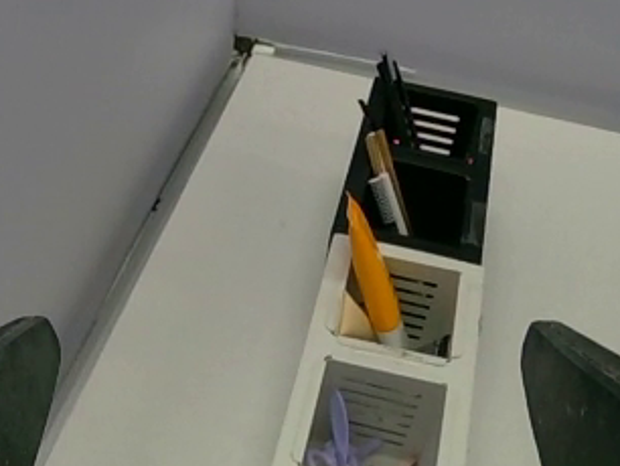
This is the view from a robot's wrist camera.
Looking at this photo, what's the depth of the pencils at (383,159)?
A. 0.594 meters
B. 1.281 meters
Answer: A. 0.594 meters
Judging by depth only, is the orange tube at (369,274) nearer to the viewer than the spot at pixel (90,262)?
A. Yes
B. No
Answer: A. Yes
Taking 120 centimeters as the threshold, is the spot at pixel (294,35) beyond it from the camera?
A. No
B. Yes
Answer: A. No
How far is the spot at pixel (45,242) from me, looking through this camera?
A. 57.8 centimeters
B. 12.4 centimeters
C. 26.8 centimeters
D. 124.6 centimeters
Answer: A. 57.8 centimeters
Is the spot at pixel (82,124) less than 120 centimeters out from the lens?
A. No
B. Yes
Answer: B. Yes
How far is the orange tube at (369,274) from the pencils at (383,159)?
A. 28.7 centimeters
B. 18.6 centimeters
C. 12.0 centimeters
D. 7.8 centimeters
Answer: C. 12.0 centimeters
